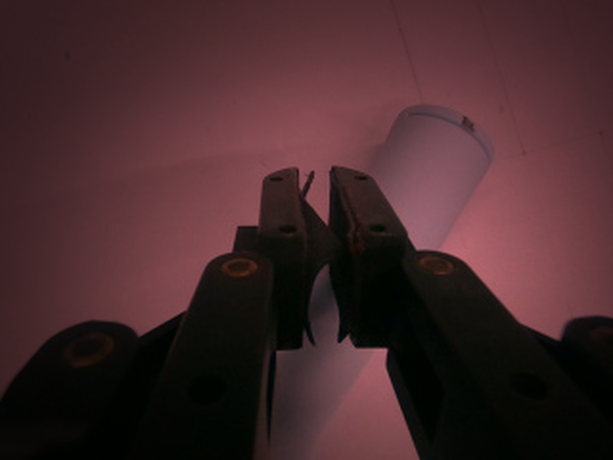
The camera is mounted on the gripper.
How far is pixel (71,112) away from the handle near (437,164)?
11.2 cm
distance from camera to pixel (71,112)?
12.7 cm
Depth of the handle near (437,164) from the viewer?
11.2 cm
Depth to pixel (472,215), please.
14.1 cm
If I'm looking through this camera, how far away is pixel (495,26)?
14.6 cm
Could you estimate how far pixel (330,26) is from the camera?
13.9 cm
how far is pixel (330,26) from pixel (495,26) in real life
5.8 cm
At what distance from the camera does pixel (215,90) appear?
13.3 cm
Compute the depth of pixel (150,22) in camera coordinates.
13.2 cm
